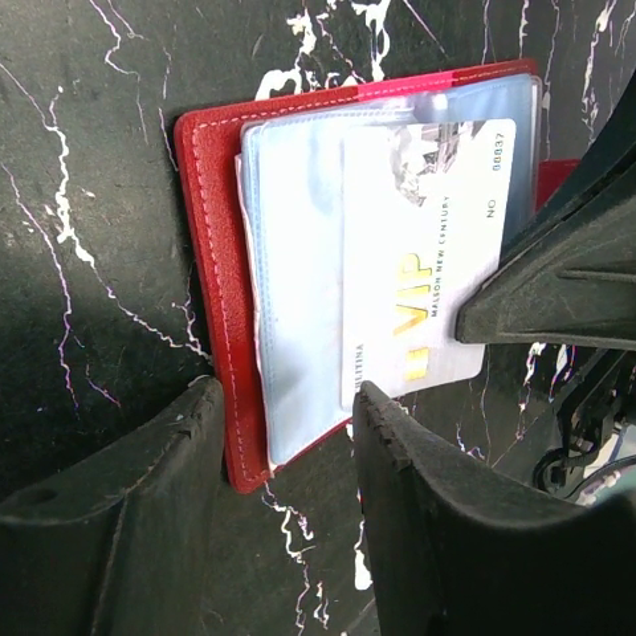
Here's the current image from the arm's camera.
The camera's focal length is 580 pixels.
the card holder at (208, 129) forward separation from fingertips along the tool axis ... 3.1 cm
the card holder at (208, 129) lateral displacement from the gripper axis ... left 1.6 cm
